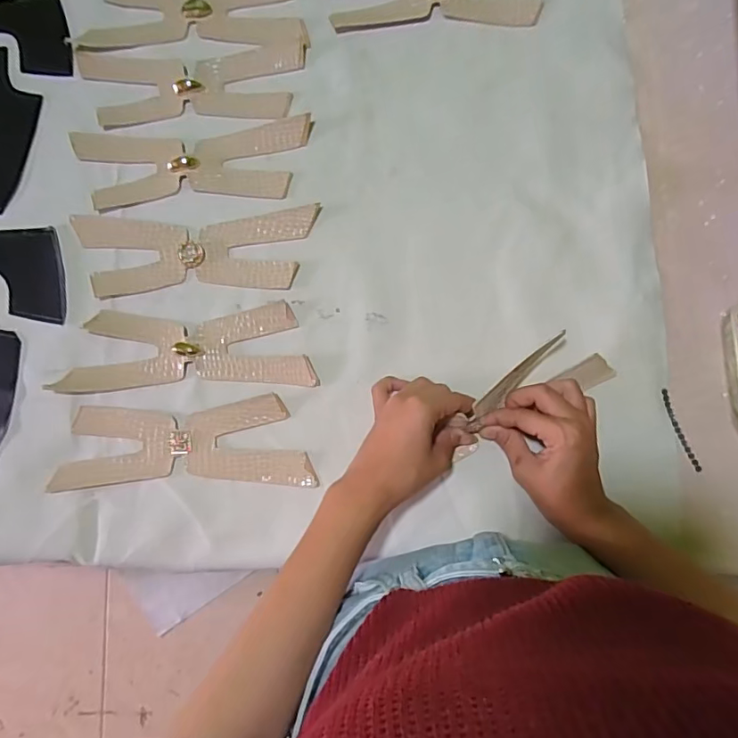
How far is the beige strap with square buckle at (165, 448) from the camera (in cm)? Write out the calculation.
Endpoints: (46, 486), (318, 481)
Physical size ≈ 24.4 cm
Apparent size = sqrt((318 - 46)^2 + (486 - 481)^2) = 272 px
Focal length ≈ 520 px
Depth = focal length * physical size / apparent size = 520 * 24.4 / 272 = 46.6 cm
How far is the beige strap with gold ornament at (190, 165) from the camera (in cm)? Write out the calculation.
Endpoints: (72, 148), (311, 128)
Physical size ≈ 23.2 cm
Apparent size = sqrt((311 - 72)^2 + (148 - 128)^2) = 240 px
Depth = focal length * physical size / apparent size = 520 * 23.2 / 240 = 50.3 cm
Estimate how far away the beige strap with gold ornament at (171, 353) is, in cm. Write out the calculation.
Endpoints: (44, 387), (318, 380)
Physical size ≈ 25.1 cm
Apparent size = sqrt((318 - 44)^2 + (387 - 380)^2) = 274 px
Depth = focal length * physical size / apparent size = 520 * 25.1 / 274 = 47.6 cm
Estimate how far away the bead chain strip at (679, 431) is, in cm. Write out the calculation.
Endpoints: (661, 389), (698, 473)
Physical size ≈ 7.6 cm
Apparent size = sqrt((698 - 661)^2 + (473 - 389)^2) = 92 px
Depth = focal length * physical size / apparent size = 520 * 7.6 / 92 = 43.0 cm
